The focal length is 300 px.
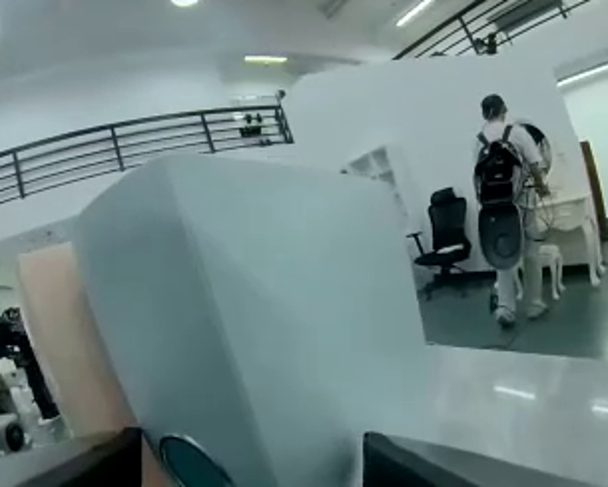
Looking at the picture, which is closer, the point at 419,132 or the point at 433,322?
the point at 433,322

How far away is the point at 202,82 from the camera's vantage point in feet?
16.497

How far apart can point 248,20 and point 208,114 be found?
2.540m

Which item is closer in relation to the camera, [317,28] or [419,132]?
[419,132]

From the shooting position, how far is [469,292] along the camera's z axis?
311.0 cm

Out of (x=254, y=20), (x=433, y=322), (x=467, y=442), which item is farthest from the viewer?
(x=254, y=20)

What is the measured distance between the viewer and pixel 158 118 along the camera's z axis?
4.400 metres

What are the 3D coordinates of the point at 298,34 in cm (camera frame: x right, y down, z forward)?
(0.4, -470.6, 626.5)

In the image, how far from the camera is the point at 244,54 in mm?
5526

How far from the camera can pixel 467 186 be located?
329.3 centimetres

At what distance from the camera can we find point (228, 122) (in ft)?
17.135

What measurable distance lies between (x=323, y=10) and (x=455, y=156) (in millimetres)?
5697

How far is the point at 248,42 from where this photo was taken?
5.597m

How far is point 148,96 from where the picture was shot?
14.558 feet

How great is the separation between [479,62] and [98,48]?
17.981 feet

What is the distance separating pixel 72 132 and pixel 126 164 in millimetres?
977

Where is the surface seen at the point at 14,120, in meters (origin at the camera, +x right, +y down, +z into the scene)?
(-4.169, -2.043, 3.160)

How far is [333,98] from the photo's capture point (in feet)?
14.730

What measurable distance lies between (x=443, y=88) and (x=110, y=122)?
182.13 inches

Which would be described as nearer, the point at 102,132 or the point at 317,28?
the point at 102,132

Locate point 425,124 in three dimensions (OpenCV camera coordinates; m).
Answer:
(1.465, -1.425, 3.516)

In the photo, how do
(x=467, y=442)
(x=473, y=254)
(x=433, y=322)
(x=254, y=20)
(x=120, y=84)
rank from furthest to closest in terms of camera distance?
(x=254, y=20) → (x=120, y=84) → (x=473, y=254) → (x=433, y=322) → (x=467, y=442)

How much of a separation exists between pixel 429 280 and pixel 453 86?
7.506ft
